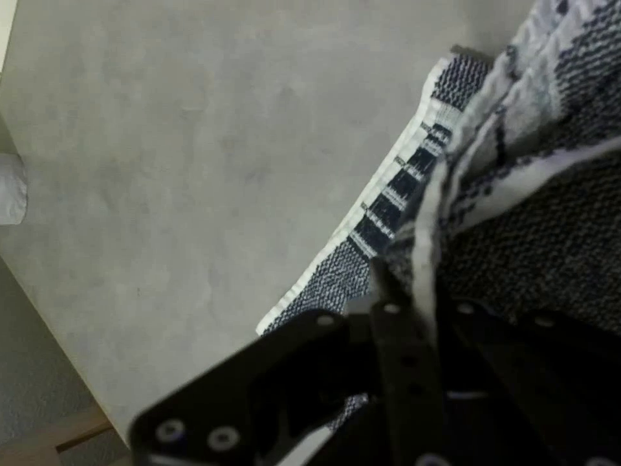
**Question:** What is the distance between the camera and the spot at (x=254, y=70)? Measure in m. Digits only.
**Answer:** 0.381

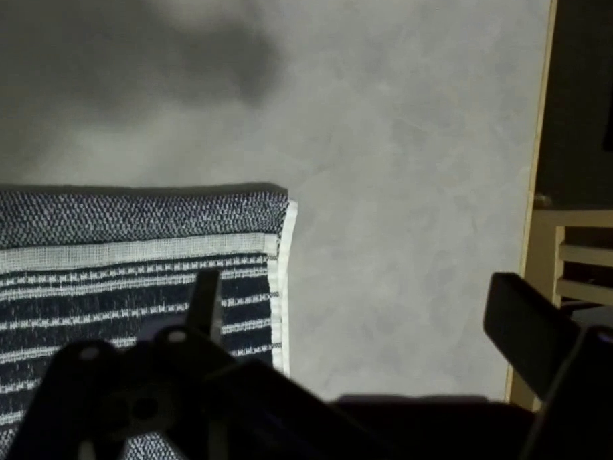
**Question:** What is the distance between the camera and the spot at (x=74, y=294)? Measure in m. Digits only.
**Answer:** 0.285

